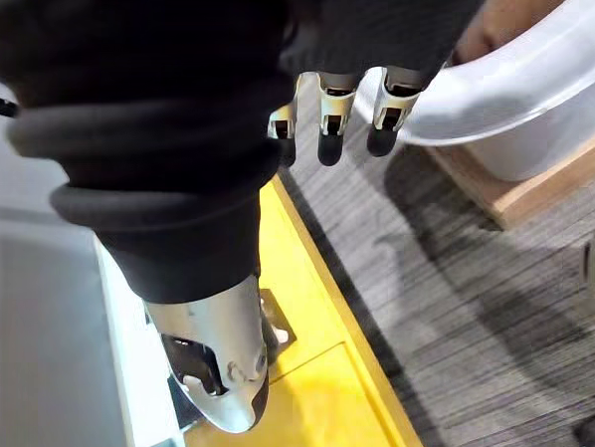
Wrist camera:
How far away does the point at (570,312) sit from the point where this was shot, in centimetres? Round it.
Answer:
approx. 48 cm
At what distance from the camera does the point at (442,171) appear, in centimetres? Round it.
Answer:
approx. 62 cm
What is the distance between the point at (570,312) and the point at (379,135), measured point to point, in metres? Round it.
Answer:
approx. 0.53 m
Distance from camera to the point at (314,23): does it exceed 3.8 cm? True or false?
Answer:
true
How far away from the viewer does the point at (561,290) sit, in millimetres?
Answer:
approx. 488 mm
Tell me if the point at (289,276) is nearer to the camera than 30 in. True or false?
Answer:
true
